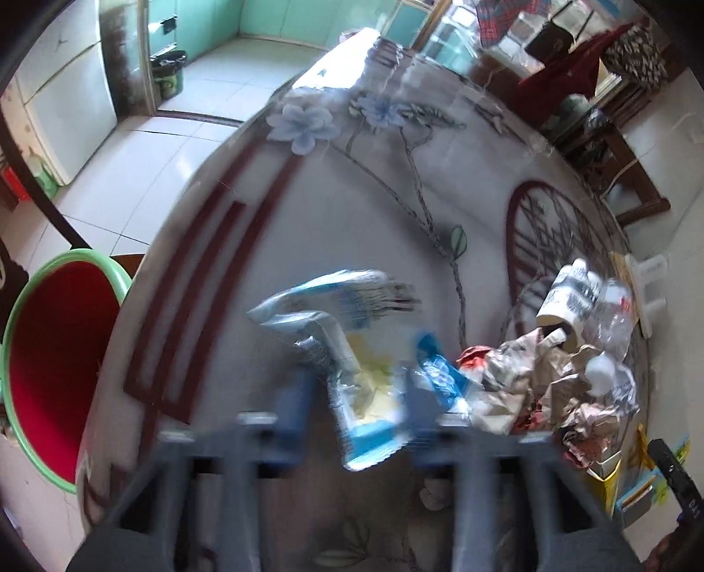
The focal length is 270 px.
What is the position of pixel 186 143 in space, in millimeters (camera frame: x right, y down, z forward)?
(-782, -726, 954)

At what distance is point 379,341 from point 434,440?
60mm

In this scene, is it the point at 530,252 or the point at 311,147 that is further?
the point at 530,252

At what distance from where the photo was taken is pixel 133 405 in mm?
93

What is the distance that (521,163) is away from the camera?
0.286 metres

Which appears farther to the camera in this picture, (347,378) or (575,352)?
(575,352)

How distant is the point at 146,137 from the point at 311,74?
1.351 m

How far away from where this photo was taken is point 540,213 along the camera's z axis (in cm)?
25.5

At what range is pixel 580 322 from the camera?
6.28 inches

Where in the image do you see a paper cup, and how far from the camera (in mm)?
[568, 304], 166 mm

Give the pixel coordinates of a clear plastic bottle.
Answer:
(616,317)

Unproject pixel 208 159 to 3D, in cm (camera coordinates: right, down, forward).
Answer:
(-10.1, -9.7, 15.3)

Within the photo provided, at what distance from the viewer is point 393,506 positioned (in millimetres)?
116

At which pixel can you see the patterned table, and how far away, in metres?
[308,211], 0.156 metres

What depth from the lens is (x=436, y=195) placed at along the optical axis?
0.645 ft

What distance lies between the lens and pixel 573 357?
0.335 feet

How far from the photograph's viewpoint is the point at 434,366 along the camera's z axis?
0.123 m

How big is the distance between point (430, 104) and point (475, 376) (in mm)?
303

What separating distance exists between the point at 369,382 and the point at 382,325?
0.028m

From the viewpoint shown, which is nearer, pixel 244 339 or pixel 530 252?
pixel 244 339
